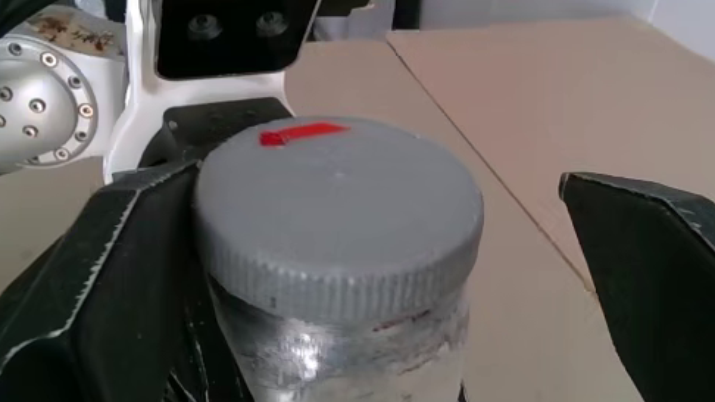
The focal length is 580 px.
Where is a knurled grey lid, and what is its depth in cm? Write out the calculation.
Pixel: (334, 218)
Edge pixels: (197, 220), (481, 220)
Apparent size = 481 - 197 = 284 px
Physical size ~ 4.3 cm
Depth = focal length * physical size / apparent size = 580 * 4.3 / 284 = 8.8 cm
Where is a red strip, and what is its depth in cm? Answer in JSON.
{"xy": [287, 134], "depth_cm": 10.7}
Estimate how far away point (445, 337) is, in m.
0.091
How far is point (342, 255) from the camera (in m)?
0.079
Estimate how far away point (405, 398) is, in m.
0.091
